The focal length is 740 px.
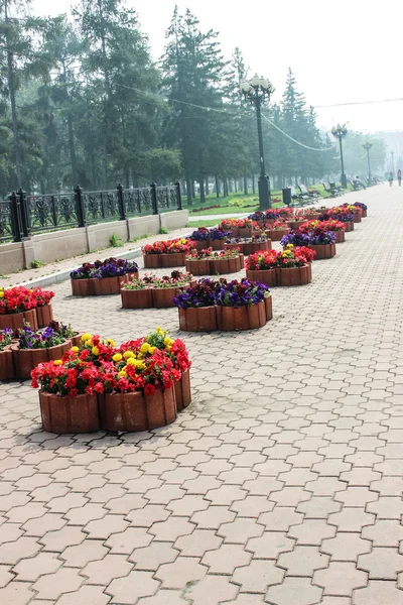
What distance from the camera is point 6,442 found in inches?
216

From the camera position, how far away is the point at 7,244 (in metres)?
15.8

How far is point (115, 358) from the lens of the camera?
5.73m

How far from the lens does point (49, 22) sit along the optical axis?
44562mm

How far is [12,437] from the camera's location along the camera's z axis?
5594 millimetres

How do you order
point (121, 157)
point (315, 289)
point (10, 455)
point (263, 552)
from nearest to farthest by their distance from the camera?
point (263, 552) < point (10, 455) < point (315, 289) < point (121, 157)

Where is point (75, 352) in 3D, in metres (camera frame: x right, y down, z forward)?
(-1.02, 0.40, 5.96)

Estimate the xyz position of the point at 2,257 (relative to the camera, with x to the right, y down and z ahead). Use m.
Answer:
(-4.18, -0.94, 15.52)

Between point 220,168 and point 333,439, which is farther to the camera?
point 220,168

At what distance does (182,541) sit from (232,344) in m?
4.56

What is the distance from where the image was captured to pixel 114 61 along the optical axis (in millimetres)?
50312

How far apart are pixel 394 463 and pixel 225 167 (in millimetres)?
54485

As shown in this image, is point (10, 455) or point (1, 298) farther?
point (1, 298)

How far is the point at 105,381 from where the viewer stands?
5484 mm

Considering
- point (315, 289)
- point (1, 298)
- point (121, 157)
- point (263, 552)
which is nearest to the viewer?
point (263, 552)

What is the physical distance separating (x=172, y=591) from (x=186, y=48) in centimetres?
5839

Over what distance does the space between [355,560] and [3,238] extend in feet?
44.8

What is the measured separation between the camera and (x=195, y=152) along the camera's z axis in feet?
186

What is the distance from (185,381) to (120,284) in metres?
6.46

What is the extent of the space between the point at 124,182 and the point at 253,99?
91.0 ft

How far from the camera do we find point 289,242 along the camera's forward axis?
15.6 metres

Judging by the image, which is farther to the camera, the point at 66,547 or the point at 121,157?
the point at 121,157

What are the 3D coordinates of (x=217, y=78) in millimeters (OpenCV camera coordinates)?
(1230, -17650, 58125)
